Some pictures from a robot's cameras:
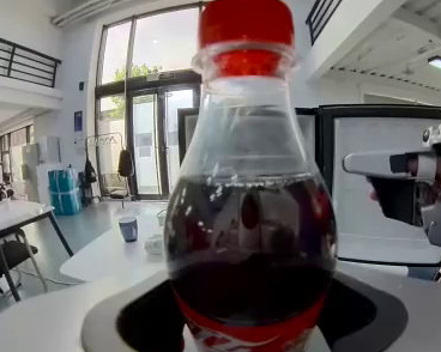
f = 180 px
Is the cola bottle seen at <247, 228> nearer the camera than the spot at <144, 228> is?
Yep.
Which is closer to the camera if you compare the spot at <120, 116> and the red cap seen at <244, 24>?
red cap seen at <244, 24>
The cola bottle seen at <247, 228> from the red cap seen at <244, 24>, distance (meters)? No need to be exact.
0.1
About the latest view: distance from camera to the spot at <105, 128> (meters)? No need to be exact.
3.8
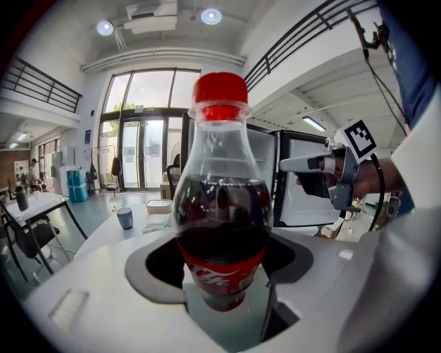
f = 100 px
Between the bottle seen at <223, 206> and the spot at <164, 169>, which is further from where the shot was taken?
spot at <164, 169>
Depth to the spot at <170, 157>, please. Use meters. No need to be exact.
3.0
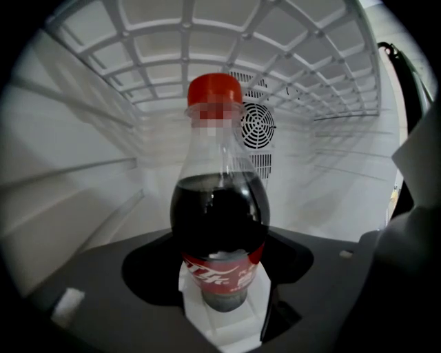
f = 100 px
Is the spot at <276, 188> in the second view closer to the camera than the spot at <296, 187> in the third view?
Nope.
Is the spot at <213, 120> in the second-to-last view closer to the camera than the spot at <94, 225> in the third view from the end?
Yep.
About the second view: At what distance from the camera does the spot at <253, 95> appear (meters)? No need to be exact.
2.1
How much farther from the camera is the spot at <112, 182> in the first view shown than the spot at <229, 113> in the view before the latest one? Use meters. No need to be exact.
3.9
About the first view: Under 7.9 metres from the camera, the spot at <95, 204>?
Yep.
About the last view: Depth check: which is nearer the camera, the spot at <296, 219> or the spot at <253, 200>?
spot at <253, 200>
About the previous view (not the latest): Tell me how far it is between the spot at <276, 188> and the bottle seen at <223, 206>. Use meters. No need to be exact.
0.5
